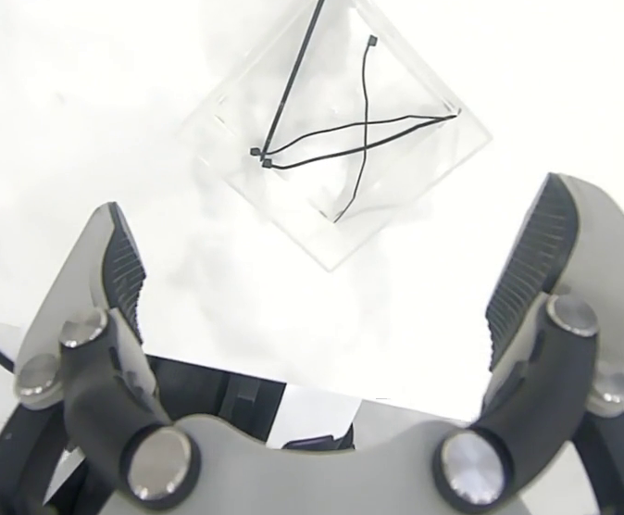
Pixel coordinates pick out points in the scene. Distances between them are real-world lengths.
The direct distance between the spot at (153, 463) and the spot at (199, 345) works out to 9 in.
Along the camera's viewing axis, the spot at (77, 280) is 4 in out.
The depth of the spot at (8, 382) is 51 in.
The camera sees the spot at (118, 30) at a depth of 7 in.
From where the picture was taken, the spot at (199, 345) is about 11 in away.
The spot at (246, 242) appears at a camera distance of 9 in.
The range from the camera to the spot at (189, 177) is 9 in.
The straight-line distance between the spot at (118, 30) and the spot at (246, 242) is 5 in.
